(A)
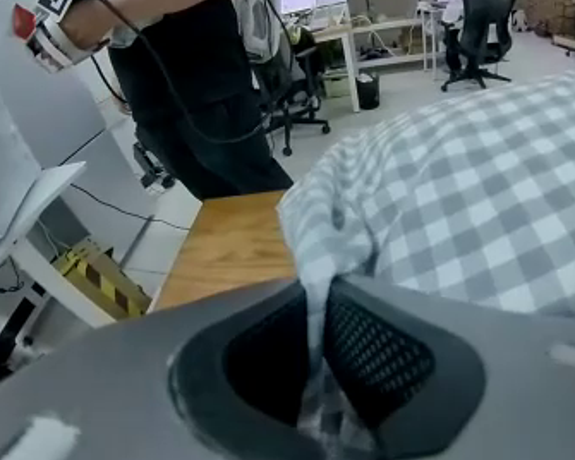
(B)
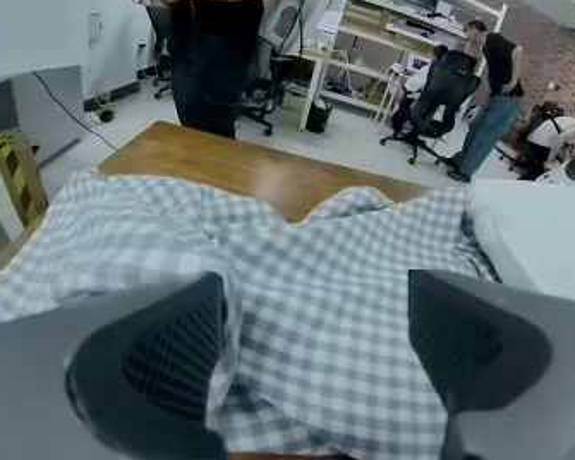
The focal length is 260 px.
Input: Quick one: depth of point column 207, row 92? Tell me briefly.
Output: Roughly 860 millimetres from the viewpoint.
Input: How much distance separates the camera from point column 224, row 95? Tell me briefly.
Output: Somewhere near 888 millimetres.
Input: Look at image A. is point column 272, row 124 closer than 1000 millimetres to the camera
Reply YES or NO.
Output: NO
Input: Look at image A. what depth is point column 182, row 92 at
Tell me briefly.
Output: Looks like 603 millimetres.
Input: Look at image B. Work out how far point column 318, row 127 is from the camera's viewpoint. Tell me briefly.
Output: Looks like 2520 millimetres.
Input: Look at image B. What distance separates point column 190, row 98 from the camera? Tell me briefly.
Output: Approximately 879 millimetres.
